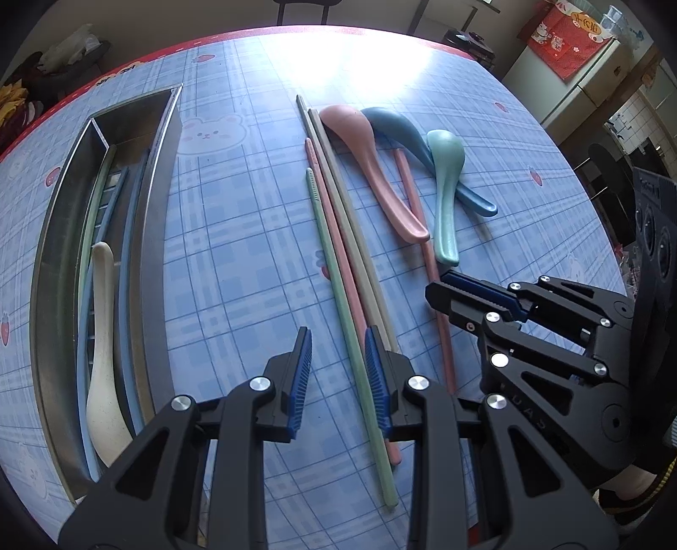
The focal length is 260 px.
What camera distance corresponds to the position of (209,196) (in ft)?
0.496

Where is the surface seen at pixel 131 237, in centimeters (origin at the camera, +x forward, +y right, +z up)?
(12.7, -13.2, 2.2)

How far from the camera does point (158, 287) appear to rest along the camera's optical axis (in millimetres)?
117

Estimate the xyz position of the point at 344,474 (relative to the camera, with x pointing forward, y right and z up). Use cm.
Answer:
(11.3, 0.3, -11.3)

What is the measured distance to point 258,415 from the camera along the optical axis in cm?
6.7

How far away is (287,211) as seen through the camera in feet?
0.521

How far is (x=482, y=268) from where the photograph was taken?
0.582 feet

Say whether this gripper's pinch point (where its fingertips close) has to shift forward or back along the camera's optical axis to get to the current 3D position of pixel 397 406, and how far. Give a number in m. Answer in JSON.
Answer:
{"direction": "back", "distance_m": 0.060}

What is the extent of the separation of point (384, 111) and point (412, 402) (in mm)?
213

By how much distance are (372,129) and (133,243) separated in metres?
0.198

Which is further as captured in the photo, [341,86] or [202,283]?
[341,86]

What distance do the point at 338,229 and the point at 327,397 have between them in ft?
0.319

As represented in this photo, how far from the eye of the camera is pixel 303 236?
15.6cm

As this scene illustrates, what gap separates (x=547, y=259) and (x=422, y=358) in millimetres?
184

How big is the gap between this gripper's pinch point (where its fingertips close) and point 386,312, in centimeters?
3.4

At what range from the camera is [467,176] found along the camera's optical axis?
209 millimetres

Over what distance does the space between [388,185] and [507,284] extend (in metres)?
0.123

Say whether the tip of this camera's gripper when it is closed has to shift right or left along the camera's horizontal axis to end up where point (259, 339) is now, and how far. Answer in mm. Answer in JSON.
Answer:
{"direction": "left", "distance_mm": 42}

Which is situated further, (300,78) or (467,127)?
(467,127)

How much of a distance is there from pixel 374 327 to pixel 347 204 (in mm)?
85

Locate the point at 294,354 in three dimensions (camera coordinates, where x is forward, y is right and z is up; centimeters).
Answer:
(9.9, -1.7, -3.3)

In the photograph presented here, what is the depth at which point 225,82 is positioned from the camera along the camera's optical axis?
194 millimetres

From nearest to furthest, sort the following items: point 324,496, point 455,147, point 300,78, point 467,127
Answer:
point 324,496 → point 455,147 → point 300,78 → point 467,127

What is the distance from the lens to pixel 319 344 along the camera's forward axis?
0.449 ft

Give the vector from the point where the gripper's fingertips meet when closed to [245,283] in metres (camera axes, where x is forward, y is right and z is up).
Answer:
(0.008, -0.052, 0.028)

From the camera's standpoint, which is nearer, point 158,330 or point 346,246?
point 158,330

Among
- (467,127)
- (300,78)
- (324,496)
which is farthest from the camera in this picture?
(467,127)
